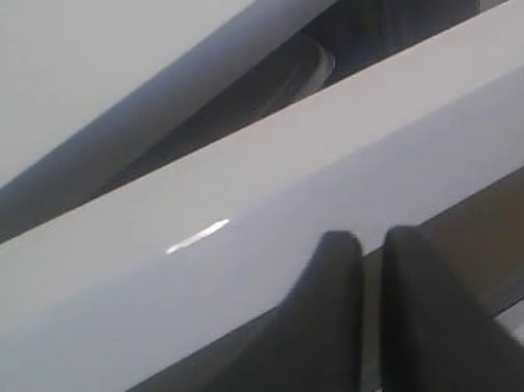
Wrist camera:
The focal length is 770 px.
If you want to line up with the microwave at column 211, row 18, is it a left or a right move?

left

Measured only along the gripper's pointing direction, how far away from the fingertips is the microwave at column 211, row 18? No need to be exact. Spell it out.

six inches

